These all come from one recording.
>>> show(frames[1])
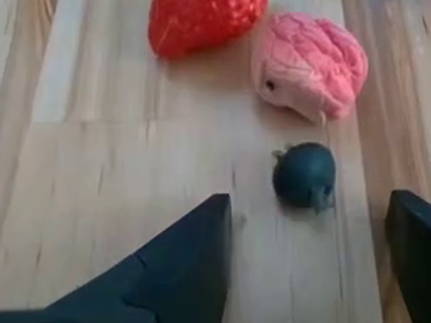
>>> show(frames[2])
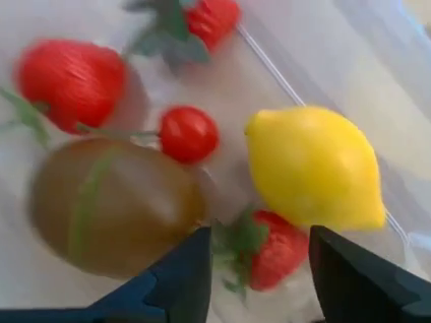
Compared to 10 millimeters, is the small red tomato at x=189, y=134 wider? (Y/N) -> Y
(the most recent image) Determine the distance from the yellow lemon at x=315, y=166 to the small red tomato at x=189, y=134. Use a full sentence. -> Going straight from the yellow lemon at x=315, y=166 to the small red tomato at x=189, y=134 covers 51 millimeters.
